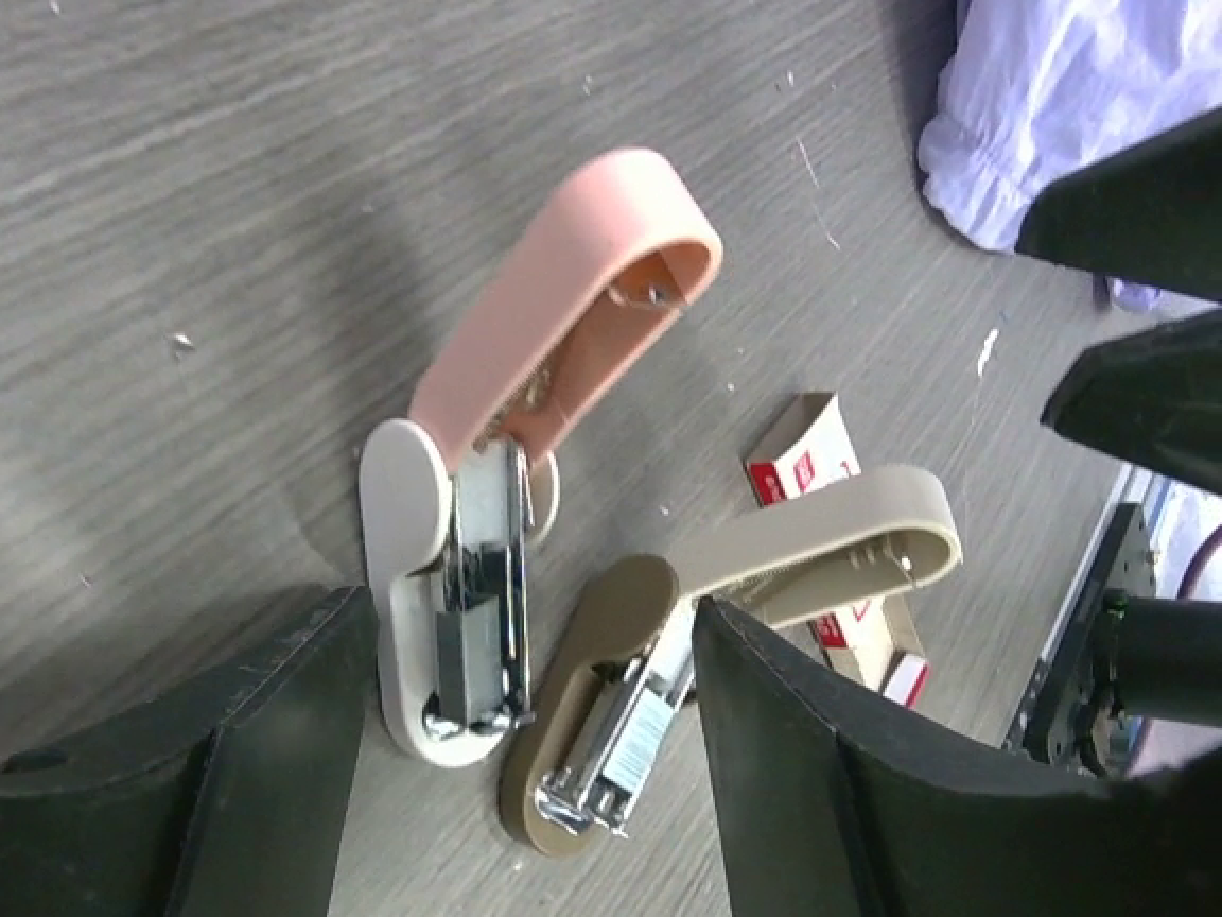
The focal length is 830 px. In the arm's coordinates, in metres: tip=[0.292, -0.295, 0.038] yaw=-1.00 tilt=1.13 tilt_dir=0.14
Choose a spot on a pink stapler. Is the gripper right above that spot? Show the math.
Pink stapler: pixel (620, 249)
Going straight down, the gripper lands at: (518, 606)
Error right in the picture ≈ -0.024 m (as if seen from straight overhead; perspective puts the point's pixel right of the landing spot)
Error up in the picture ≈ 0.045 m
Picture right, in the arm's axes = (cos(yaw), sin(yaw)) = (cos(-1.00), sin(-1.00)) = (0.540, -0.841)
Picture up, in the arm's axes = (-sin(yaw), cos(yaw)) = (0.841, 0.540)
Move = error right × picture right + error up × picture up = -0.024 × (0.540, -0.841) + 0.045 × (0.841, 0.540) = (0.025, 0.044) m
New position = tip + move = (0.292, -0.295) + (0.025, 0.044) = (0.317, -0.251) m
Distance to move = √(0.025² + 0.044²) = 0.051 m
Lined up (within 0.02 m)? 0.051 ≥ 0.02, so no
